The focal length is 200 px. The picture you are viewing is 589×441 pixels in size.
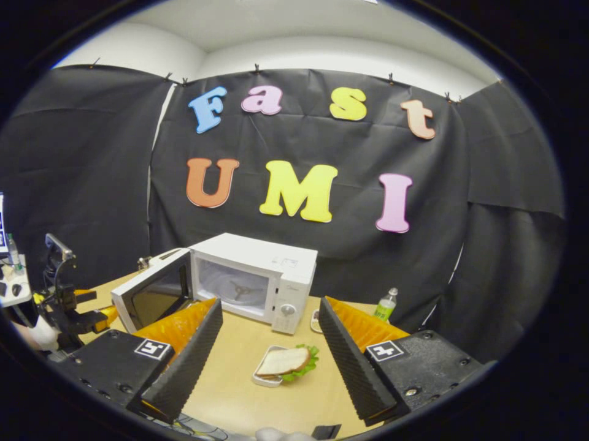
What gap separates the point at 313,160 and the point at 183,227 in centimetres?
84.4

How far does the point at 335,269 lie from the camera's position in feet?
3.067

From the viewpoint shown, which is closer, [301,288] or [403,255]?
[301,288]

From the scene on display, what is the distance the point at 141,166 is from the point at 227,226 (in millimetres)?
727

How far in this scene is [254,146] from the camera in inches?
37.49

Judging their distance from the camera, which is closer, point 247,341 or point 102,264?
point 247,341

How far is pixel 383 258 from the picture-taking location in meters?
0.888

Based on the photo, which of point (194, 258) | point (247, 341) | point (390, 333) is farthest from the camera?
point (194, 258)

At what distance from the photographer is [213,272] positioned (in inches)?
26.58

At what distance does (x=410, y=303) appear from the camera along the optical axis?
2.883 ft

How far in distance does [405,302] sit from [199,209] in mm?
1304

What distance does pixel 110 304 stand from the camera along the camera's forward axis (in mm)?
395

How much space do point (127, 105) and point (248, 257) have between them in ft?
3.945

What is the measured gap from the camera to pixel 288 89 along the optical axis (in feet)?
2.884

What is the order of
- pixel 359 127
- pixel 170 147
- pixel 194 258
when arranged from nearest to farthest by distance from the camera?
pixel 194 258 < pixel 359 127 < pixel 170 147

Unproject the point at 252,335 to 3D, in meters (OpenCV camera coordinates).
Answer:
(-0.119, 0.412, 0.513)

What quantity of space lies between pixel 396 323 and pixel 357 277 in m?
0.472

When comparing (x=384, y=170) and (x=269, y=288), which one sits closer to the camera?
(x=269, y=288)

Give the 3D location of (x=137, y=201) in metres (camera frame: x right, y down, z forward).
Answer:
(-0.955, -0.141, 0.921)

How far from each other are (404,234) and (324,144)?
63.3 centimetres

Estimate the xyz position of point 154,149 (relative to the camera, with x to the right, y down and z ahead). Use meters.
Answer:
(-0.922, -0.563, 1.006)

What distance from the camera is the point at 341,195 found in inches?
35.67

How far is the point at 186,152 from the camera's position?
0.984 meters
